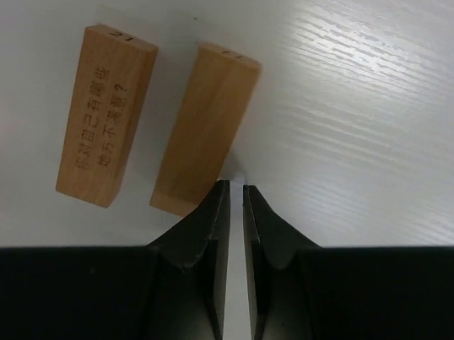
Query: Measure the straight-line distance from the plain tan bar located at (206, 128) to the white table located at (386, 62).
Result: about 7.6 cm
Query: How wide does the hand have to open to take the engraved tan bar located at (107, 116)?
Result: about 2.6 cm
